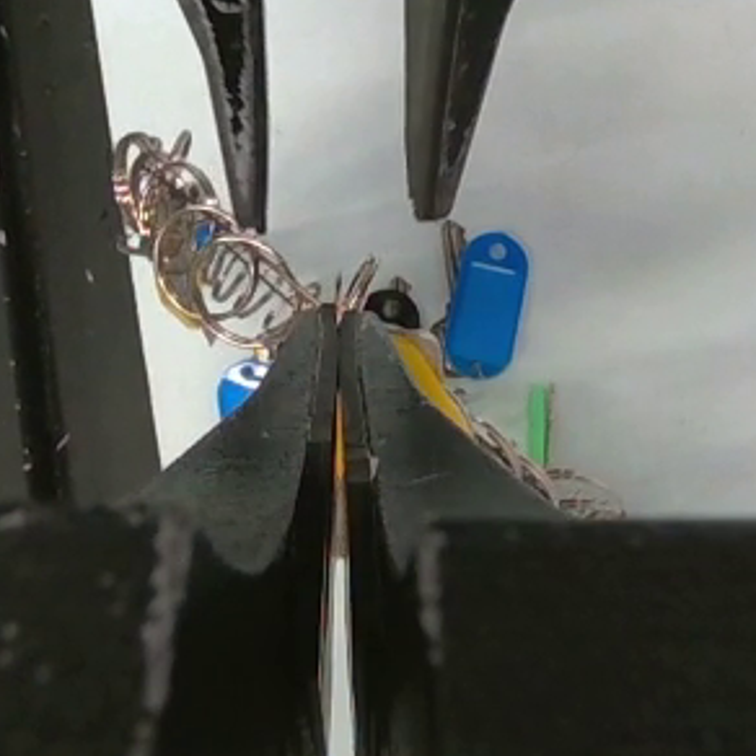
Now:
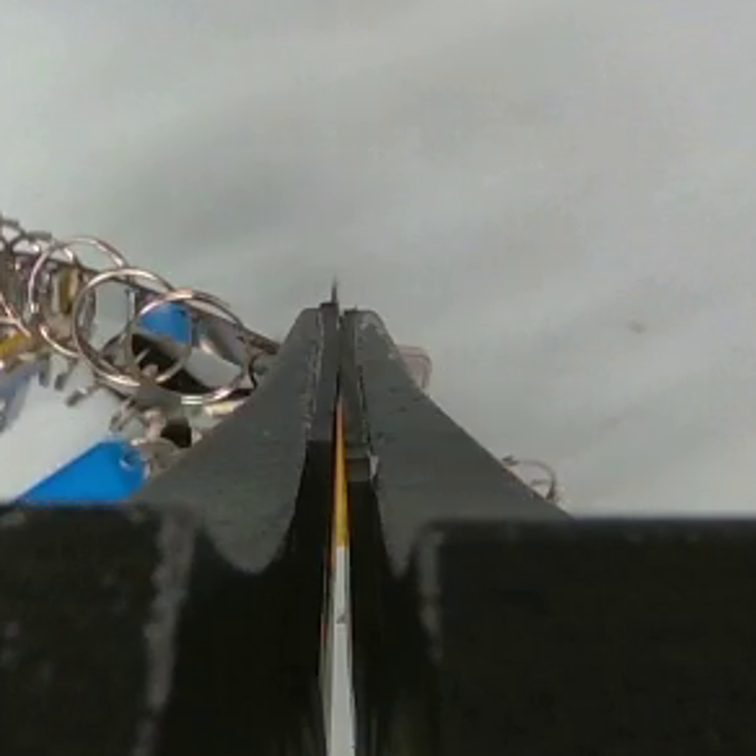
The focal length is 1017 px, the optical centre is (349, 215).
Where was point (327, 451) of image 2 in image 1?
on the gripper
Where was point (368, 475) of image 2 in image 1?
on the gripper
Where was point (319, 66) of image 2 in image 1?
out of view
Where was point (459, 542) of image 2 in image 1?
on the gripper
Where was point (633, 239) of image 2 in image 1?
out of view
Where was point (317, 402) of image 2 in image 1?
on the gripper
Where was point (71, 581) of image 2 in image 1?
on the gripper
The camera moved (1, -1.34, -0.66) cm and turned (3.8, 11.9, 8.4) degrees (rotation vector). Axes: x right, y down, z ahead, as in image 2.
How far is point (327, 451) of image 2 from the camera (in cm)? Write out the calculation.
Match in image 1: it moves with the camera, so can't triangulate
Depth by eye ~ 9.3 cm
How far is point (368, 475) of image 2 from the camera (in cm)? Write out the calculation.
Match in image 1: it moves with the camera, so can't triangulate
Depth by eye ~ 8.6 cm
